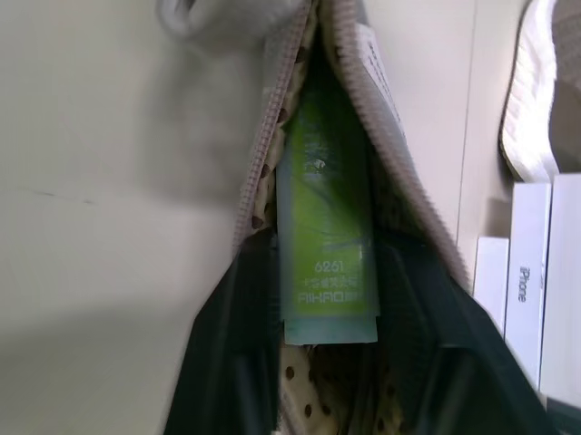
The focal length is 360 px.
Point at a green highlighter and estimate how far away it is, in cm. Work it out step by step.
Location: (327, 236)
Endpoints: (276, 196), (369, 192)
Size in pixels = √((369 - 276)² + (196 - 192)²) = 93 px
True size ≈ 2.3 cm
Depth = focal length × true size / size in pixels = 360 × 2.3 / 93 = 8.9 cm
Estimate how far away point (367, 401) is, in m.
0.095
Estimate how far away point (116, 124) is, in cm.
10.9
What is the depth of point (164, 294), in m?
0.121
